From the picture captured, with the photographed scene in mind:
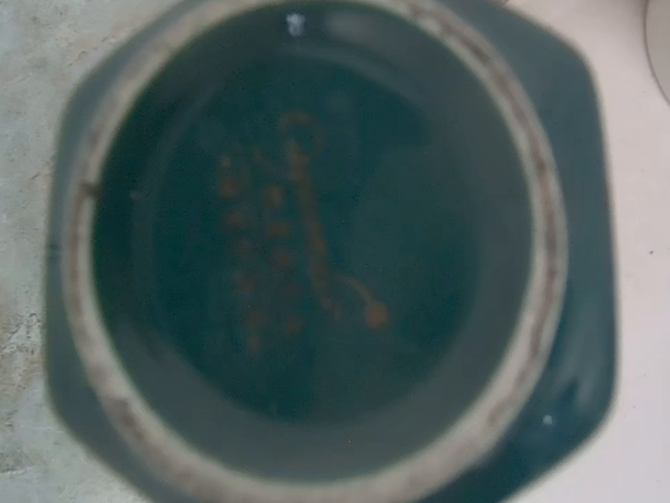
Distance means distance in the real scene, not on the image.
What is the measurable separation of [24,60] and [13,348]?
0.105 meters

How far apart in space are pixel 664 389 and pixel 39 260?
0.215 metres

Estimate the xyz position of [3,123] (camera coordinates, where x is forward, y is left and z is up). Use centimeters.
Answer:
(18.5, 13.1, 4.8)

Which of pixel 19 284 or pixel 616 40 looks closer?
pixel 616 40

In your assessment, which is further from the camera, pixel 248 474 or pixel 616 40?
pixel 616 40

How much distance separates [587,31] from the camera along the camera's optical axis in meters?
0.143

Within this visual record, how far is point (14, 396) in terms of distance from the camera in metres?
0.177

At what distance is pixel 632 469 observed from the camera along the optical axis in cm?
13.5

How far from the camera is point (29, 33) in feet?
0.610

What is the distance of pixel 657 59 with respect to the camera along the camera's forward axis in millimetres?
136

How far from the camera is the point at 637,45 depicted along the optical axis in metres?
0.139

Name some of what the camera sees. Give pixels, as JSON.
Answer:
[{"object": "mug", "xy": [322, 239]}]

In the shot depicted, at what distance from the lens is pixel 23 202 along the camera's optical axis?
18.1 centimetres

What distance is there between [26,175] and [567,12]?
20.5 cm

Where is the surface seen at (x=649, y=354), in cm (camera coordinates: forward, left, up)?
(13.5, -9.4, -2.9)

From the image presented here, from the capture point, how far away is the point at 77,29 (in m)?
0.182
